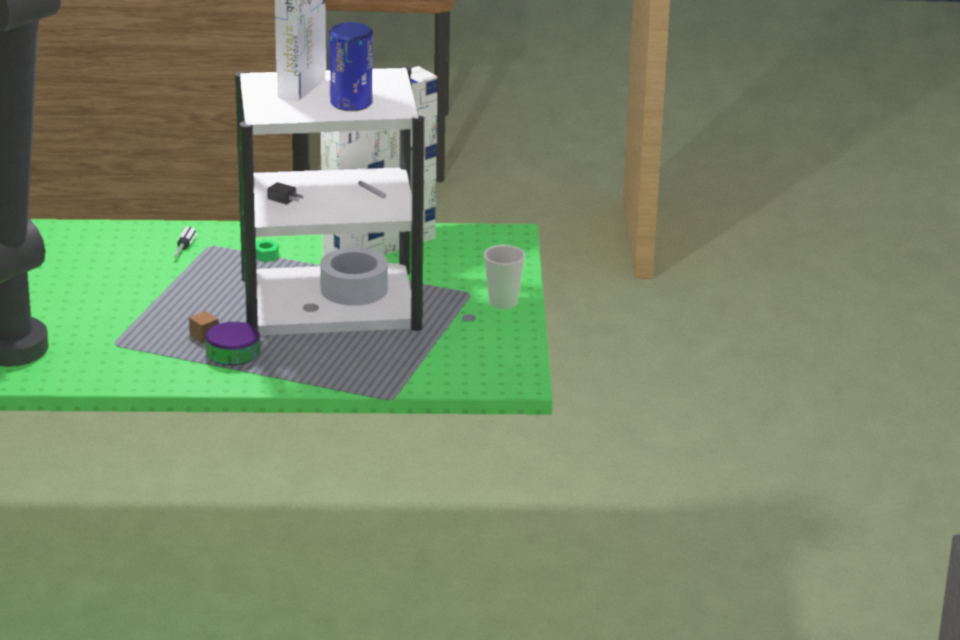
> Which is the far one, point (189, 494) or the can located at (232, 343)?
point (189, 494)
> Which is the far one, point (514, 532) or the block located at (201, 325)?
point (514, 532)
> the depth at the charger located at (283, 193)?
approximately 3.79 m
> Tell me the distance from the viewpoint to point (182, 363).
approximately 3.75 m
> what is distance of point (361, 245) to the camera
approximately 4.02 m
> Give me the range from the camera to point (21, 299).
approximately 3.70 m
